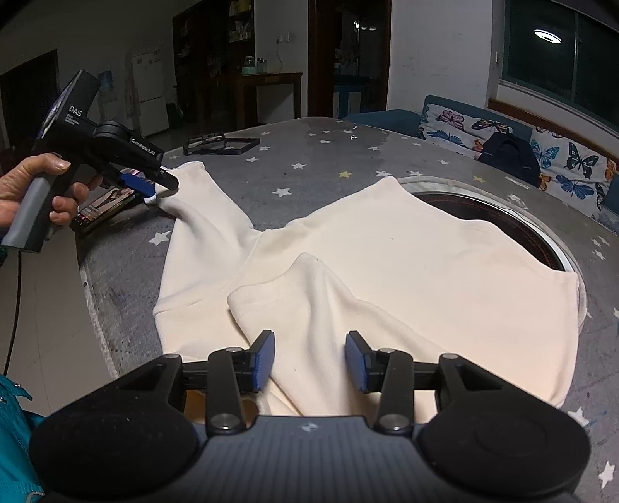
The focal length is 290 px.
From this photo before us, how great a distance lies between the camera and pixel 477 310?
0.20 metres

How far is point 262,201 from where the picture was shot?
33.4 centimetres

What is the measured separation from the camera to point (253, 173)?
40.8 centimetres

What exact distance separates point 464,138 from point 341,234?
1.68 meters

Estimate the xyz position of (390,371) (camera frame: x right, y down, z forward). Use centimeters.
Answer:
(2.4, 3.1, 8.1)

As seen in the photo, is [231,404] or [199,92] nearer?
[231,404]

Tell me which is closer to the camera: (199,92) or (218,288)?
(218,288)

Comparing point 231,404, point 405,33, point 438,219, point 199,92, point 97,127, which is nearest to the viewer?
point 231,404

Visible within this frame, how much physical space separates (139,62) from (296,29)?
265.4 cm

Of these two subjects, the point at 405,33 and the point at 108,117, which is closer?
the point at 405,33

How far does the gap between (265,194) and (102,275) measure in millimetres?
216

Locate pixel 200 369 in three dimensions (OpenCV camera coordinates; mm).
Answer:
(-37, 34, 88)

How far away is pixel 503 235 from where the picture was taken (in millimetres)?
261

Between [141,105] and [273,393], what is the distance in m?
4.81

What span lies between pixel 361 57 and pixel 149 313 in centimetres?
430.9

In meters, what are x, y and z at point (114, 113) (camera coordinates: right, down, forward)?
(-3.018, -2.380, 3.174)

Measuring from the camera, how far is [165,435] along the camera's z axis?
0.05 meters

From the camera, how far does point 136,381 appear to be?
7.0cm

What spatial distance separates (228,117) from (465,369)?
4361 mm

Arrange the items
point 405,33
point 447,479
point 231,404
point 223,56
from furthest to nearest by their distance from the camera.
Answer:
point 223,56 > point 405,33 > point 231,404 > point 447,479

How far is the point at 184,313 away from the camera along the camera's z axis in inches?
6.78

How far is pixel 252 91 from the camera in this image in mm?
2814

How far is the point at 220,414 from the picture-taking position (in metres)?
0.06
